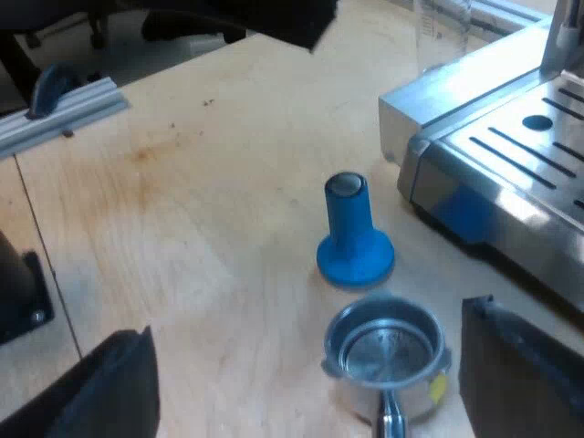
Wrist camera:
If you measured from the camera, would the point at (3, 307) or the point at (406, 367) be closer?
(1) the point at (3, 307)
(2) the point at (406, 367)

(2) the point at (406, 367)

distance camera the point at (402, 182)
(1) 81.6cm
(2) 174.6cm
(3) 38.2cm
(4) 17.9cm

(3) 38.2cm

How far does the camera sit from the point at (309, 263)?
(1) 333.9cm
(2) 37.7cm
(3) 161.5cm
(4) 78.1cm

(2) 37.7cm

